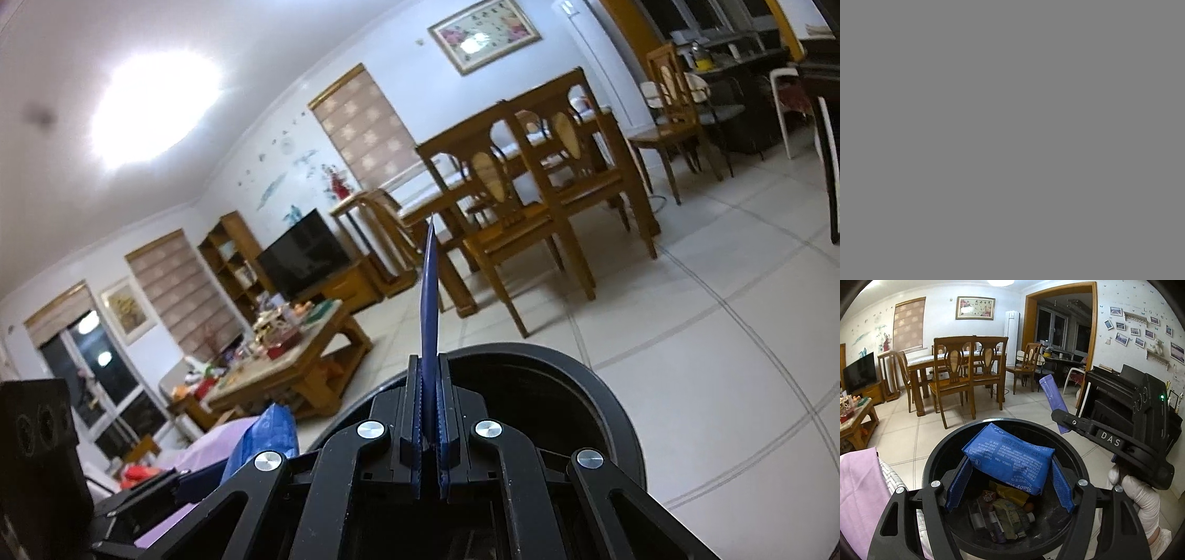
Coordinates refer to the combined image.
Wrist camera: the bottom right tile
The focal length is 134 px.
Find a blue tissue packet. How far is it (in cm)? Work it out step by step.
Location: (1010, 456)
Opposite edges: (998, 480), (1016, 437)
Size in pixels = √((1016 - 998)² + (480 - 437)²) = 47 px
Physical size ≈ 4.1 cm
Depth = focal length × physical size / size in pixels = 134 × 4.1 / 47 = 11.7 cm
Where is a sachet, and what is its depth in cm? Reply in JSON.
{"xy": [1052, 400], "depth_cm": 21.4}
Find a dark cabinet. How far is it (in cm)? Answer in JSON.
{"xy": [1115, 400], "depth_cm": 142.3}
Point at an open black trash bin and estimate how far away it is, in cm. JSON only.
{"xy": [939, 452], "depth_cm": 22.1}
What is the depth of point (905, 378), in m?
1.49
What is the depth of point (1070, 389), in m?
3.29
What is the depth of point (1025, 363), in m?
2.79
